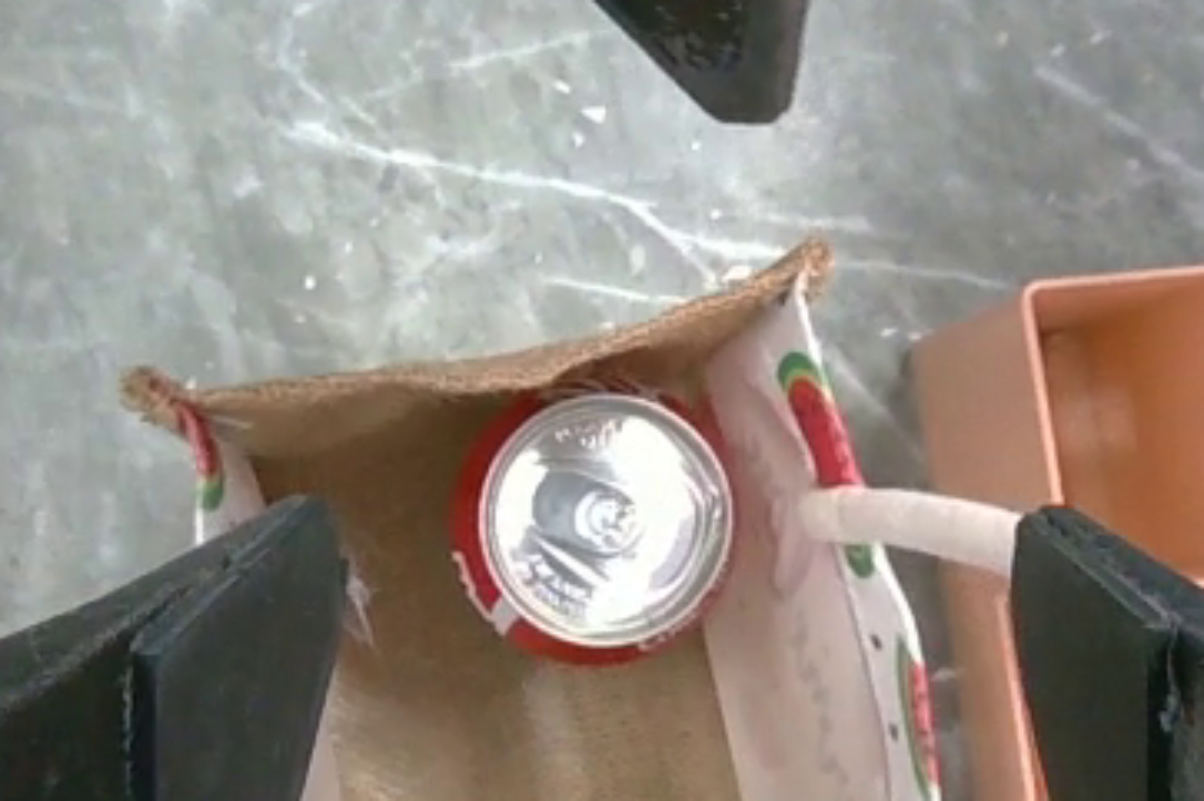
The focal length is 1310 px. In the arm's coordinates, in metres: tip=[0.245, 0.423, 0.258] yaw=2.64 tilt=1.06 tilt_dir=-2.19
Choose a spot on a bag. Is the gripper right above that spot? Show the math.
Bag: at (676, 679)
Where the gripper would land: (589, 544)
Error right in the picture ≈ 0.037 m
Error up in the picture ≈ -0.037 m
Picture right, in the arm's axes = (cos(yaw), sin(yaw)) = (cos(2.64), sin(2.64)) = (-0.877, 0.481)
Picture up, in the arm's axes = (-sin(yaw), cos(yaw)) = (-0.481, -0.877)
Move = error right × picture right + error up × picture up = 0.037 × (-0.877, 0.481) + (-0.037) × (-0.481, -0.877) = (-0.015, 0.050) m
New position = tip + move = (0.245, 0.423) + (-0.015, 0.050) = (0.230, 0.473) m
Distance to move = √((-0.015)² + 0.050²) = 0.052 m
Lined up (within 0.02 m)? 0.052 ≥ 0.02, so no
